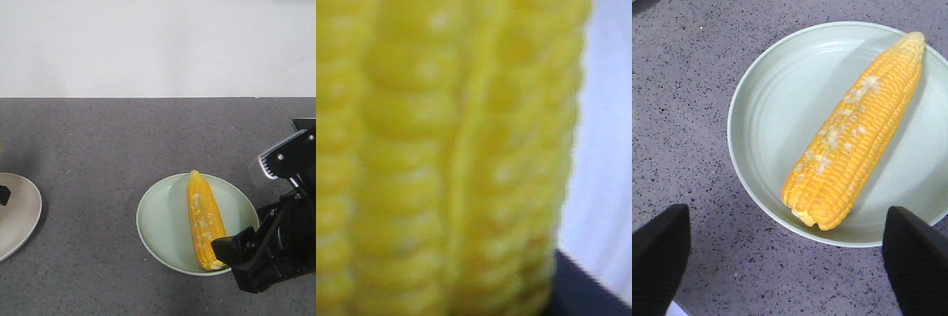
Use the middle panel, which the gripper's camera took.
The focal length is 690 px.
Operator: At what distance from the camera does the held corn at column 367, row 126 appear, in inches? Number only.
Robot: 2.6
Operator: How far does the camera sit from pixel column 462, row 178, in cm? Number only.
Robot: 7.1
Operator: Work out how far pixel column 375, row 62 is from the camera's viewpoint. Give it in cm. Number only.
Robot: 6.2
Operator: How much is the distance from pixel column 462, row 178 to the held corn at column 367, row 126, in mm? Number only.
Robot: 12
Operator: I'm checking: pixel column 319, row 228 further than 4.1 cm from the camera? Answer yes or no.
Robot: yes
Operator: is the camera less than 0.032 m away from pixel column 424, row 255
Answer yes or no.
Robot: no
